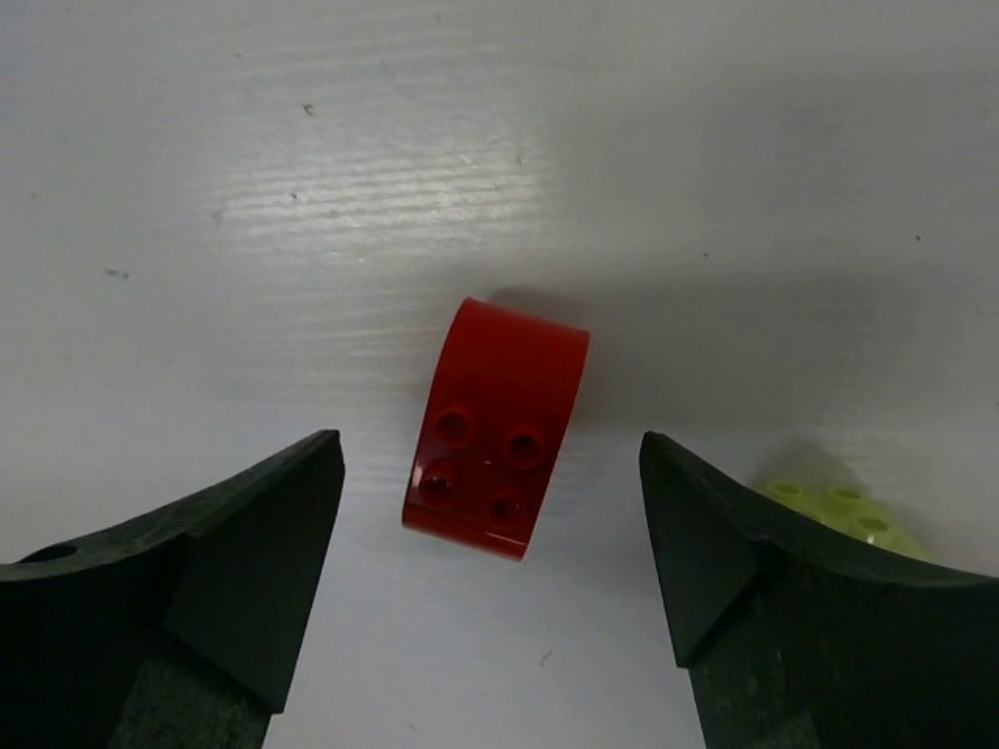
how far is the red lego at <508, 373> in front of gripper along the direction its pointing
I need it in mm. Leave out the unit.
7
